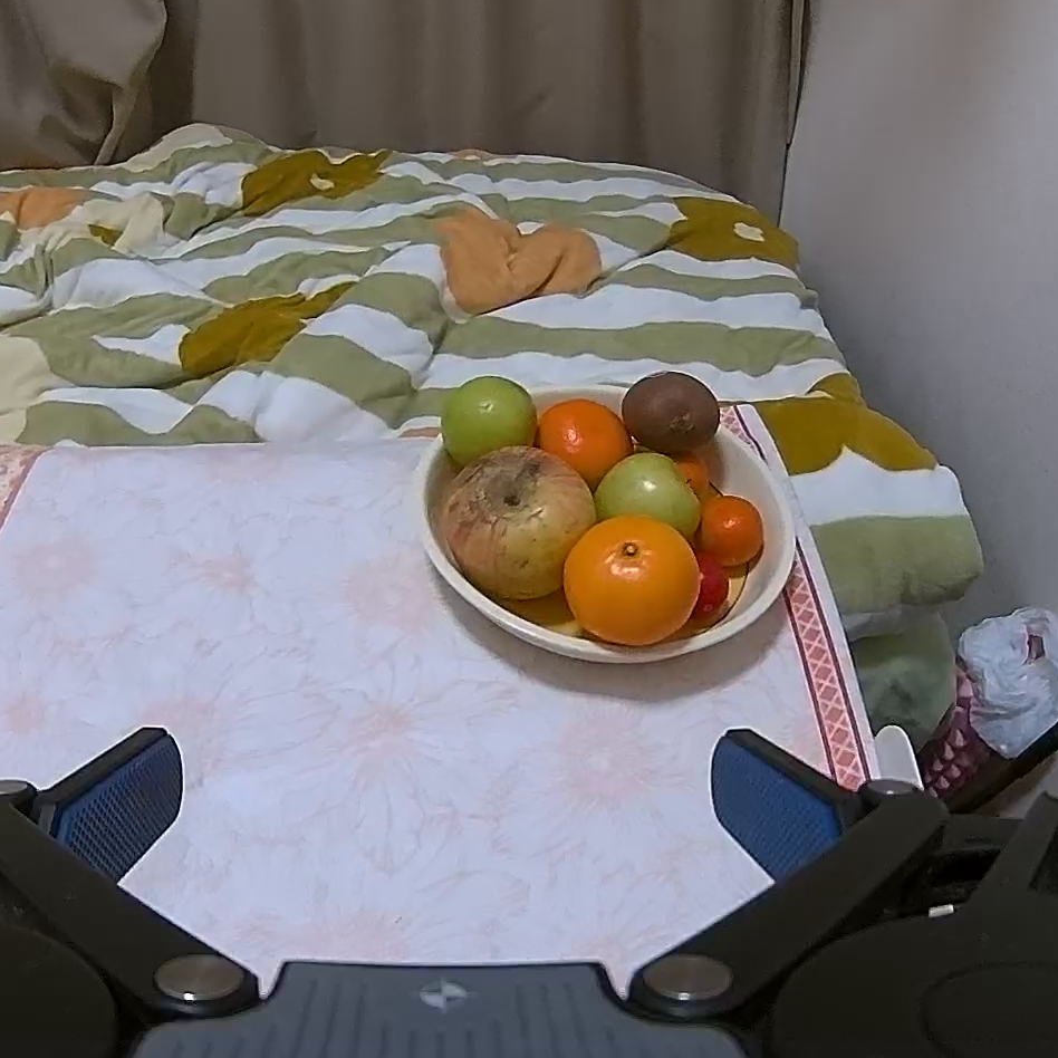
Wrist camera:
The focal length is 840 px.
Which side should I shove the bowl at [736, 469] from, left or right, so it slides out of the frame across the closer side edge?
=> Left
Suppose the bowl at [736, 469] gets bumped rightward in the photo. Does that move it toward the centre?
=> No
